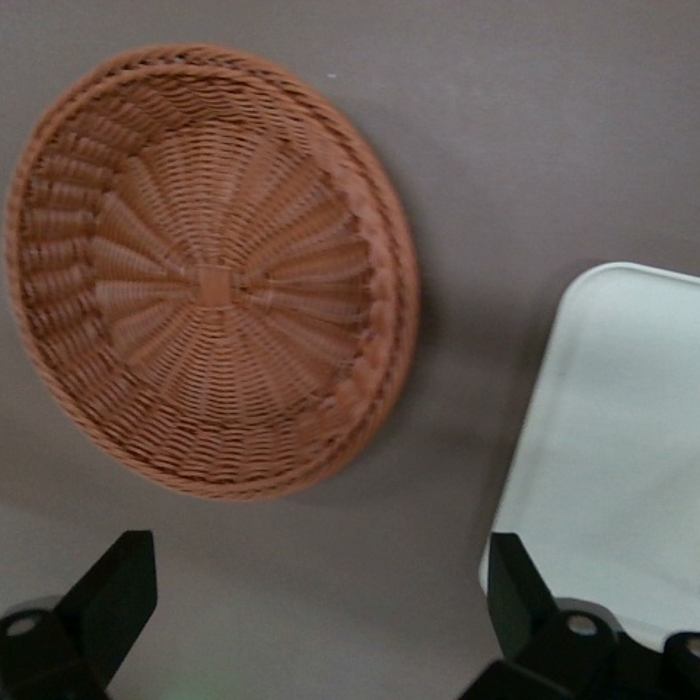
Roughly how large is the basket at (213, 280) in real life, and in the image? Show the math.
Physical size ~ 28.5 cm
Opposite edges: (83, 79), (340, 465)
Apparent size = sqrt((340 - 83)**2 + (465 - 79)**2) = 464 px
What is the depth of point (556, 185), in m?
0.35
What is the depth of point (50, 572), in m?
0.54
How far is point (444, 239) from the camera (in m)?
0.37
